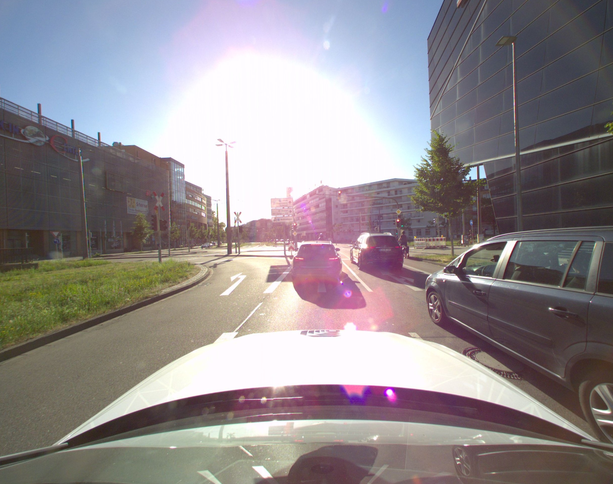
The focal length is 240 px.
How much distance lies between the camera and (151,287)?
8179 millimetres

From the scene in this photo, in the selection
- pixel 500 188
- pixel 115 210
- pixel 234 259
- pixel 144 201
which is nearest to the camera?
pixel 500 188

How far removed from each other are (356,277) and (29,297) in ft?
33.5

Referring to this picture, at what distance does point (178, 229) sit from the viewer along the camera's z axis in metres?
64.1

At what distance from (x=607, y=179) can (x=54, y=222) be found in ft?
214

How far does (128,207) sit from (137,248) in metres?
10.6

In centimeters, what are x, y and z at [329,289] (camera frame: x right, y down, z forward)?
(75, 147, 761)

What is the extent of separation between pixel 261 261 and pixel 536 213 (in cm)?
1645

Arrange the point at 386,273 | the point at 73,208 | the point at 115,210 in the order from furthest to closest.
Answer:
the point at 115,210 > the point at 73,208 > the point at 386,273

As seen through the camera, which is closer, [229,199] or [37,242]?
[229,199]

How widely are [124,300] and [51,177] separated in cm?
5486

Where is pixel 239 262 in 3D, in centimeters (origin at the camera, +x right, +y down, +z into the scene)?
(-455, 140, 1691)

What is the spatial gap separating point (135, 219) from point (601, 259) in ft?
248

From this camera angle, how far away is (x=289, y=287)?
7.57m

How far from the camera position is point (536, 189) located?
12618mm

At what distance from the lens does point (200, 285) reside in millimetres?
9345

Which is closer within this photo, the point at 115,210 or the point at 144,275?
the point at 144,275

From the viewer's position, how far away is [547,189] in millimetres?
11949

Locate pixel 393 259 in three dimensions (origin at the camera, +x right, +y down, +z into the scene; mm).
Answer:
(3889, 787, 10598)

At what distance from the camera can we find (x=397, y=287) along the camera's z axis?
7.37 m

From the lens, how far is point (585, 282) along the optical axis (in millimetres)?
1822

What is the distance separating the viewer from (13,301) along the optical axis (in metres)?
6.91

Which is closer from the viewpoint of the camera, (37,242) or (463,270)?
(463,270)
